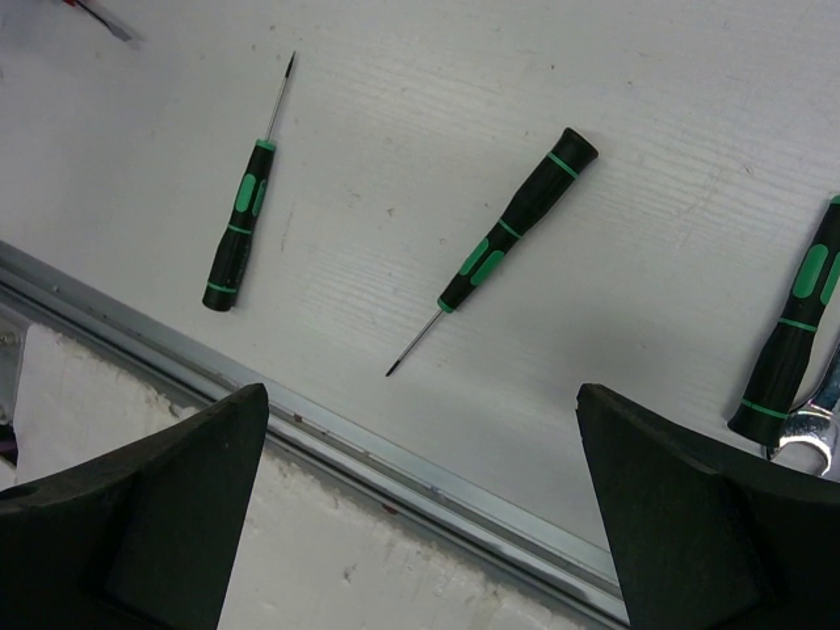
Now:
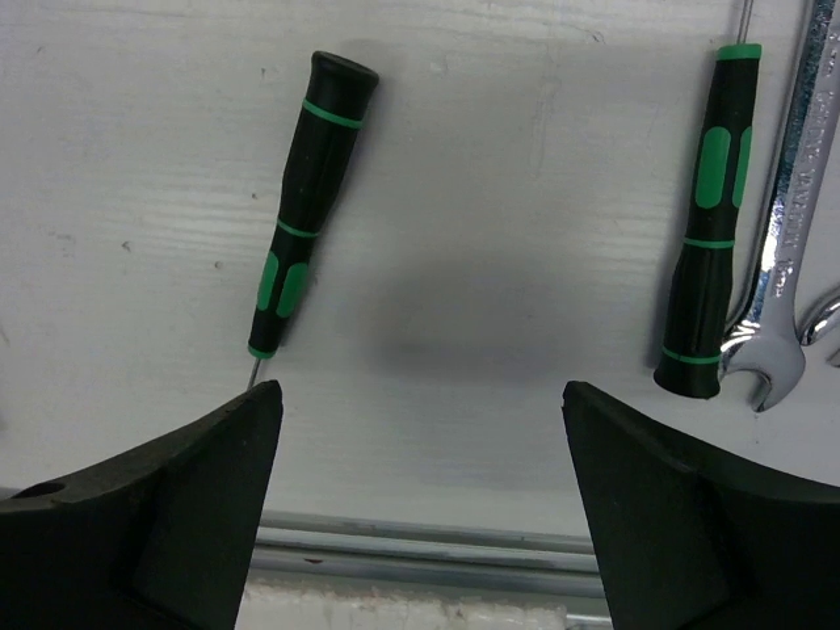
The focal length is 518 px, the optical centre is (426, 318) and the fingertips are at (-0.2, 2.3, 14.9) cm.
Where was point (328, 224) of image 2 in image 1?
[526, 236]
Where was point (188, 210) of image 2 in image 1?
[440, 201]
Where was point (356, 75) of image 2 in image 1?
[588, 146]
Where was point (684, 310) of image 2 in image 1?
[765, 369]
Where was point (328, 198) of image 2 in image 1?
[538, 214]
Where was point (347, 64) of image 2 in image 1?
[584, 139]
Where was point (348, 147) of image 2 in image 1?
[563, 188]
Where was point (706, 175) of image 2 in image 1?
[805, 274]
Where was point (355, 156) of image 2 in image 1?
[562, 198]
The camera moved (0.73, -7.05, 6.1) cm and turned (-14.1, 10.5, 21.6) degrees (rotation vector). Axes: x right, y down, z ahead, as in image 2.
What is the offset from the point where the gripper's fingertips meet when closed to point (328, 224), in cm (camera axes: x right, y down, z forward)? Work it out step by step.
In image 1: (526, 236)
Lens distortion: small
Corrected for the turn = (526, 236) rotated by (14.1, -10.5, -21.6) degrees = (371, 86)
Parallax in y = 86 - 224 = -138 px
Pixels from centre = 86 - 318 = -232 px
Depth = (focal length * move down - pixels from centre * move ahead) / parallax = (518 * (-7.05) - (-232) * 6.1) / (-138) = (-3651.9 - (-1415.2)) / (-138) = -2236.7 / (-138) = 16.2 cm
Right of the camera = (x - centre x) * depth / focal length = (328 - 426) * 16.2 / 518 = -3.1 cm
Down from the camera = (y - centre y) * depth / focal length = (224 - 318) * 16.2 / 518 = -2.9 cm
Offset = (right, down, depth) - fingertips = (-3.1, -2.9, 16.2) - (-0.2, 2.3, 14.9) = (-2.9, -5.2, 1.3) cm
Between the fingers? no
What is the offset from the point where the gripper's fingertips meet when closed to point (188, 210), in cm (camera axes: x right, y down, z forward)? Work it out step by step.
In image 1: (440, 201)
Lens distortion: small
Corrected for the turn = (440, 201) rotated by (14.1, -10.5, -21.6) degrees = (268, 77)
Parallax in y = 77 - 210 = -133 px
Pixels from centre = 77 - 318 = -241 px
Depth = (focal length * move down - pixels from centre * move ahead) / parallax = (518 * (-7.05) - (-241) * 6.1) / (-133) = (-3651.9 - (-1470.1)) / (-133) = -2181.8 / (-133) = 16.4 cm
Right of the camera = (x - centre x) * depth / focal length = (188 - 426) * 16.4 / 518 = -7.5 cm
Down from the camera = (y - centre y) * depth / focal length = (210 - 318) * 16.4 / 518 = -3.4 cm
Offset = (right, down, depth) - fingertips = (-7.5, -3.4, 16.4) - (-0.2, 2.3, 14.9) = (-7.3, -5.7, 1.5) cm
Between the fingers? no
